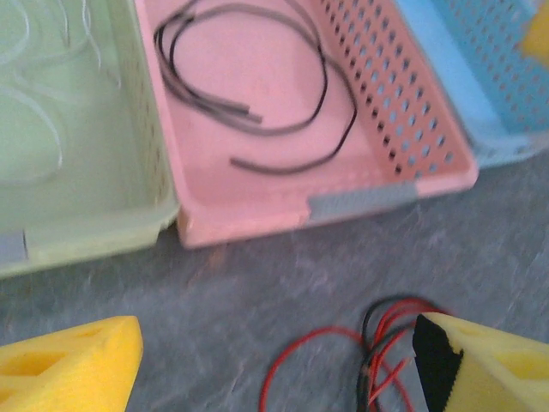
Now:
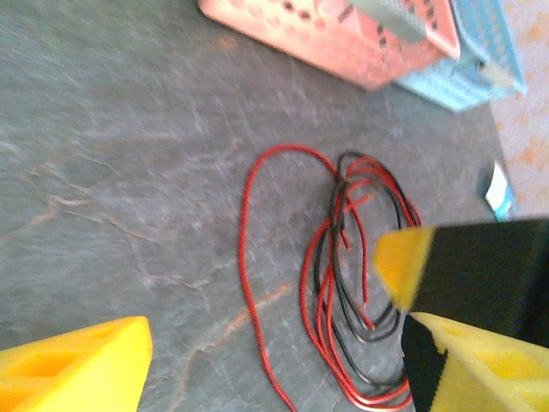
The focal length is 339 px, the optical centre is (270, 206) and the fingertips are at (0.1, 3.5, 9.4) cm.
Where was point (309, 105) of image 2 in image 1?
[318, 272]
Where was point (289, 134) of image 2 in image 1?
[300, 321]
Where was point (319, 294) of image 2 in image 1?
out of view
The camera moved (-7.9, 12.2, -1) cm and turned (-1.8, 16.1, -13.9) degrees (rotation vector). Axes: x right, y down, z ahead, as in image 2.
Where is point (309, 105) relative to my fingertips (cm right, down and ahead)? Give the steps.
In image 1: (318, 272)
Lens distortion: small
With the camera's turn undone = (318, 272) rotated by (1.8, -16.1, 13.9) degrees = (207, 259)
Shift in y = 259 − 105 = 154 px
Pixels from centre = 259 − 206 = 53 px
Depth = (focal length × move down − pixels from centre × move ahead) ÷ shift = (339 × 12.2 − 53 × (-1)) ÷ 154 = (4135.8 − (-53)) ÷ 154 = 4188.8 ÷ 154 = 27.2 cm
Right of the camera = (x − centre x) × depth ÷ focal length = (309 − 270) × 27.2 ÷ 339 = 3.1 cm
Down from the camera = (y − centre y) × depth ÷ focal length = (105 − 206) × 27.2 ÷ 339 = -8.1 cm
From the fingertips = (right, down, depth) − fingertips = (3.1, -8.1, 27.2) − (0.1, 3.5, 9.4) = (3.0, -11.6, 17.8) cm
Between the fingers? no
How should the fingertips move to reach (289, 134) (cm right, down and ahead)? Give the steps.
In image 1: (300, 321)
Lens distortion: small
With the camera's turn undone = (300, 321) rotated by (1.8, -16.1, 13.9) degrees = (177, 304)
Shift in y = 304 − 134 = 170 px
Pixels from centre = 304 − 206 = 98 px
Depth = (focal length × move down − pixels from centre × move ahead) ÷ shift = (339 × 12.2 − 98 × (-1)) ÷ 170 = (4135.8 − (-98)) ÷ 170 = 4233.8 ÷ 170 = 24.9 cm
Right of the camera = (x − centre x) × depth ÷ focal length = (289 − 270) × 24.9 ÷ 339 = 1.4 cm
Down from the camera = (y − centre y) × depth ÷ focal length = (134 − 206) × 24.9 ÷ 339 = -5.3 cm
From the fingertips = (right, down, depth) − fingertips = (1.4, -5.3, 24.9) − (0.1, 3.5, 9.4) = (1.3, -8.8, 15.5) cm
Between the fingers? no
